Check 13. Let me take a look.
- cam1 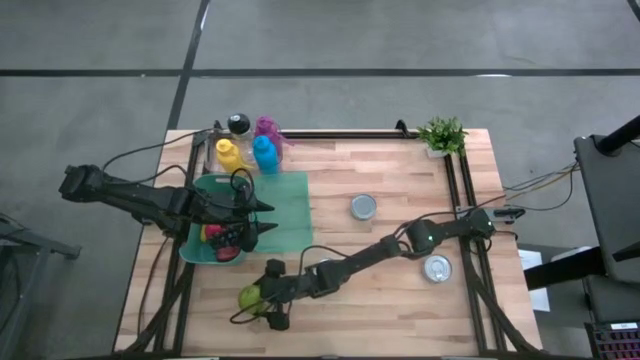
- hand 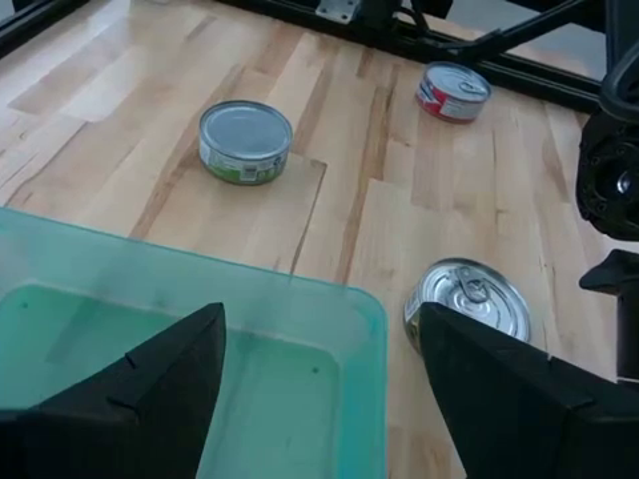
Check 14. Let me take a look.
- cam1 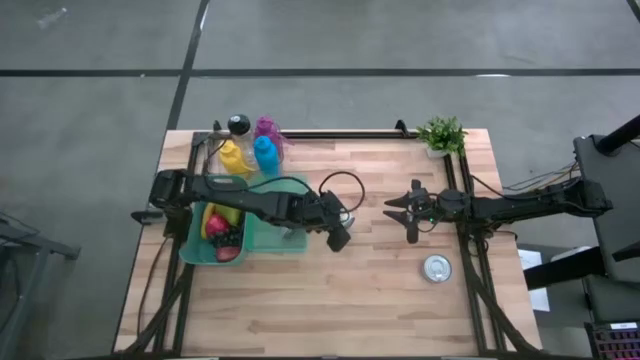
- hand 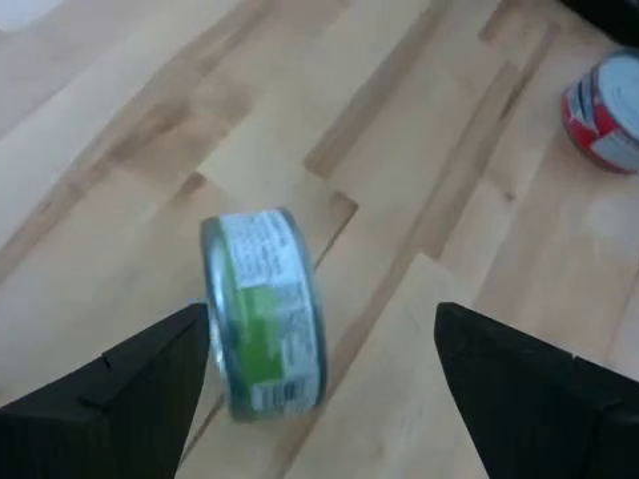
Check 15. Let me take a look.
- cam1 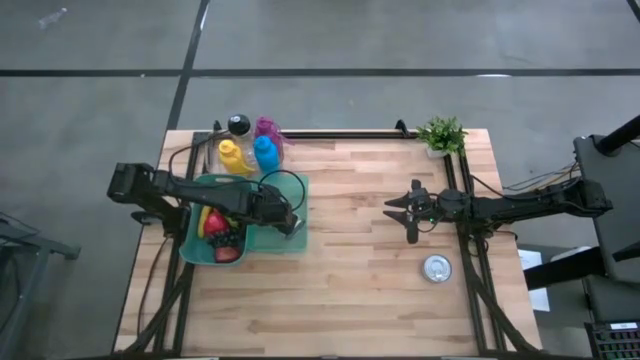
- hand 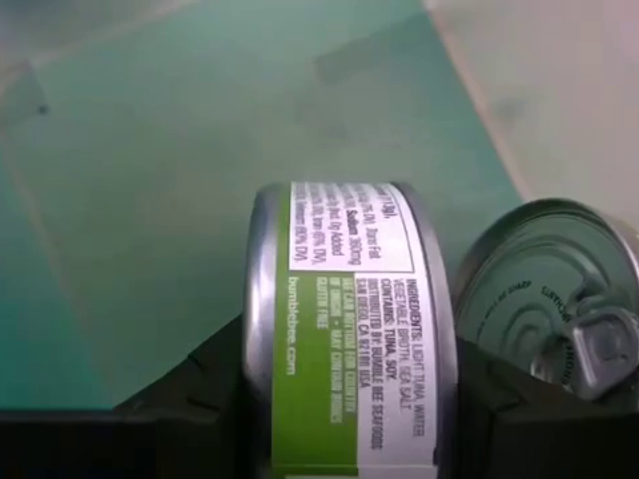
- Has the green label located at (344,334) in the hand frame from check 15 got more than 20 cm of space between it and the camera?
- no
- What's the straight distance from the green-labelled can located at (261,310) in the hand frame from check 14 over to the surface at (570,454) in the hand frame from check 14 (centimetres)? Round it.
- ~9 cm
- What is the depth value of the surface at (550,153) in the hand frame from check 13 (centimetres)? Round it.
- ~54 cm
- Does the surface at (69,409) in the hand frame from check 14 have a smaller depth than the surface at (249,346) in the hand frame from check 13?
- yes
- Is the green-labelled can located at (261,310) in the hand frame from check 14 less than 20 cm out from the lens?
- yes
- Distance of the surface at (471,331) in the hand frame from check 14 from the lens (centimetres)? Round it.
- ~9 cm
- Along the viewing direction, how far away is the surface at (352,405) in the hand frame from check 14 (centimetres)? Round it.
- ~22 cm
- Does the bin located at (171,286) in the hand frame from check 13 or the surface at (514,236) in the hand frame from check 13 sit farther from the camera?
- the surface at (514,236) in the hand frame from check 13
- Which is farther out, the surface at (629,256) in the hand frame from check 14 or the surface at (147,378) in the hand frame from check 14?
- the surface at (629,256) in the hand frame from check 14
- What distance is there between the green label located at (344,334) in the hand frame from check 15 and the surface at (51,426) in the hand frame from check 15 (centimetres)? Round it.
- ~4 cm
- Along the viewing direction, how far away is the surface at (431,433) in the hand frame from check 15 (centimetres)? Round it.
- ~6 cm
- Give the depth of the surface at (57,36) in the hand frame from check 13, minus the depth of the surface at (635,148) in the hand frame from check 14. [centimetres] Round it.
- 16 cm
